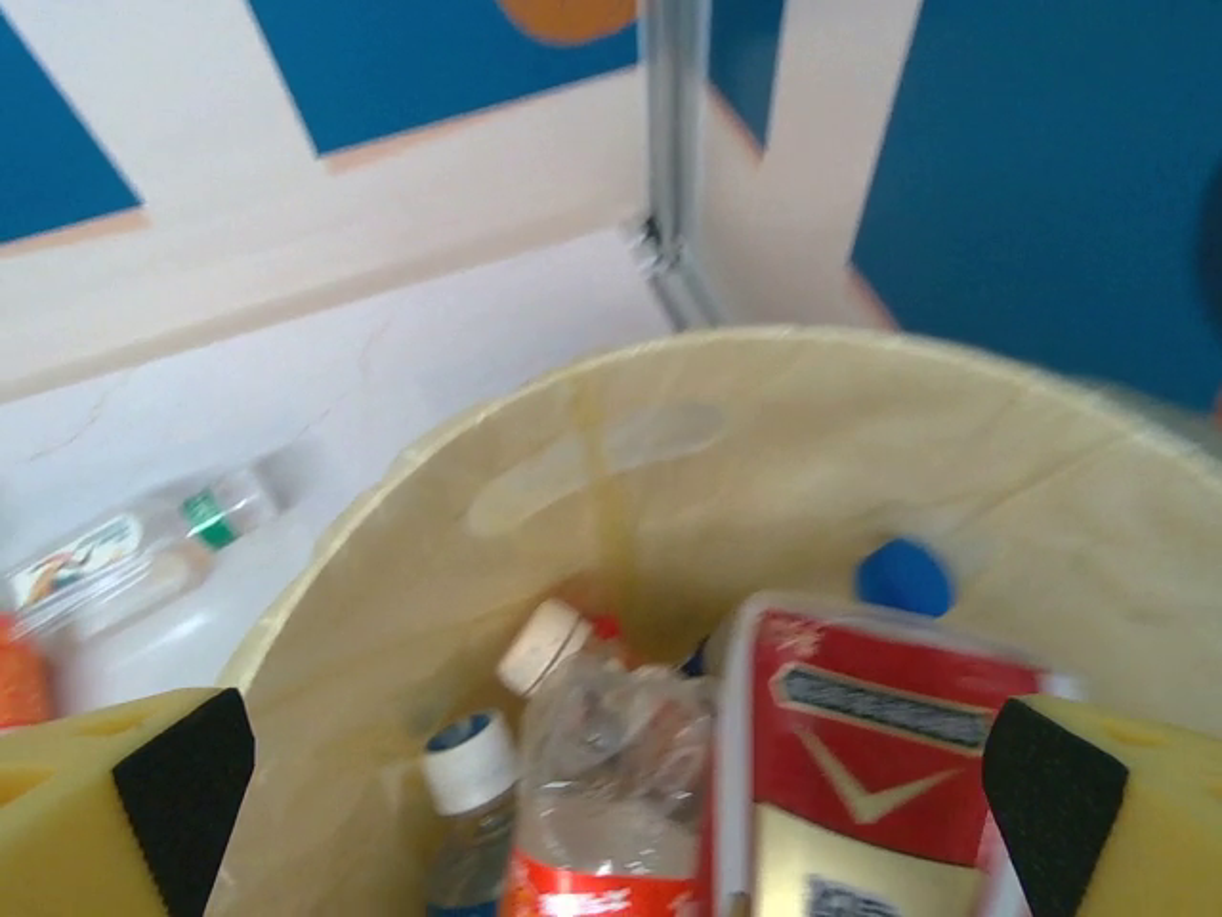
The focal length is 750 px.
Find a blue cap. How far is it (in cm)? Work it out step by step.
Location: (905, 577)
Edges: (860, 564), (951, 585)
Span in the image = √((951 − 860)² + (585 − 564)²) = 93 px
Actual span ≈ 3.0 cm
Distance = focal length × actual span ÷ span in the image = 750 × 3.0 ÷ 93 = 24.2 cm
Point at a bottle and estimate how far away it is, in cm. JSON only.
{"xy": [142, 554], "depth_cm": 46.1}
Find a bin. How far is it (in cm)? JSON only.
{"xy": [707, 469], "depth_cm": 25.2}
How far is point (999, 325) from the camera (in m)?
0.34
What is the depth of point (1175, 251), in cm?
24.4
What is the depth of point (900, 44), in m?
0.34
